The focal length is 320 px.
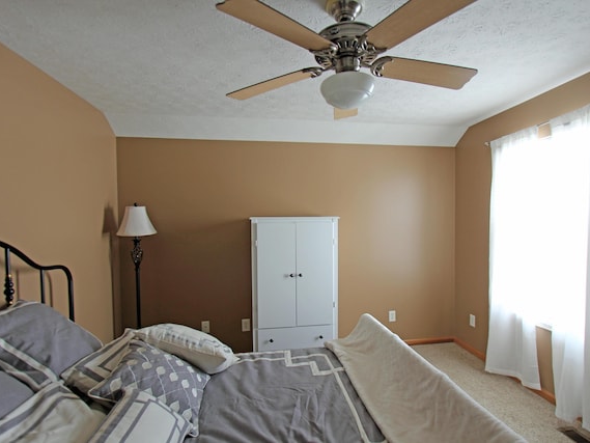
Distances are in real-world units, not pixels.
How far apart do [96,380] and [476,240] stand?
3.41 m

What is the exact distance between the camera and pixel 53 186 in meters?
2.22

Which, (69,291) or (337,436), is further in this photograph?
(69,291)

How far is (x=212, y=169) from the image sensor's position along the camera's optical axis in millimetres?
3364

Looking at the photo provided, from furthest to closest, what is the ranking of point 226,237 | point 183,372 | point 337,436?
point 226,237
point 183,372
point 337,436

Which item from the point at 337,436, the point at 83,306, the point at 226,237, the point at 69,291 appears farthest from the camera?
the point at 226,237

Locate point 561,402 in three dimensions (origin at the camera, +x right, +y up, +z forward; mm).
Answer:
(1879, -1270, 2192)

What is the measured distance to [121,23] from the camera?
160cm

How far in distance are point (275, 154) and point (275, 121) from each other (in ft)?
1.15

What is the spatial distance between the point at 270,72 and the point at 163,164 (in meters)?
1.71

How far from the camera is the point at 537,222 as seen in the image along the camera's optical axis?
2518mm

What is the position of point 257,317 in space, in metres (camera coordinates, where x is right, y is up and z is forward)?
(-0.34, -0.89, 3.00)

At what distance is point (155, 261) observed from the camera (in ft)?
10.9

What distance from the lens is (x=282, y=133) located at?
334 centimetres

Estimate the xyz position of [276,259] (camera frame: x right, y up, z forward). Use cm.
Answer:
(-17, -36, 303)

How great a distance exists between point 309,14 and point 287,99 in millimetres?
1144

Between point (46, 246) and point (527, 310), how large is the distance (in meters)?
3.59

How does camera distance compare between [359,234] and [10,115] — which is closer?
[10,115]

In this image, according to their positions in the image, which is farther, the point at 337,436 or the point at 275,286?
the point at 275,286

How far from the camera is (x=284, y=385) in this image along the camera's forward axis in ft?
5.46

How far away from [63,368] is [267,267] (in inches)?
70.1

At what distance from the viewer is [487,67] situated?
6.74 ft

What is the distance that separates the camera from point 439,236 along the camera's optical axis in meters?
3.70
